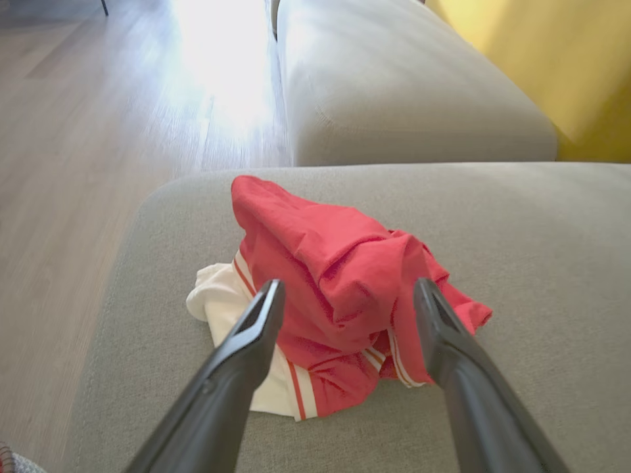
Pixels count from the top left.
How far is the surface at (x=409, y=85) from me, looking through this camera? It's 719mm away.
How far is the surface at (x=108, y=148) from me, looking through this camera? It's 1077mm away.
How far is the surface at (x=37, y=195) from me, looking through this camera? It's 911mm away.
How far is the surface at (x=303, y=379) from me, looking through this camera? It's 251mm away.
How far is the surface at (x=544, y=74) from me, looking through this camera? It's 643mm away.
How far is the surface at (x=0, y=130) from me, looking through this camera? It's 1102mm away.
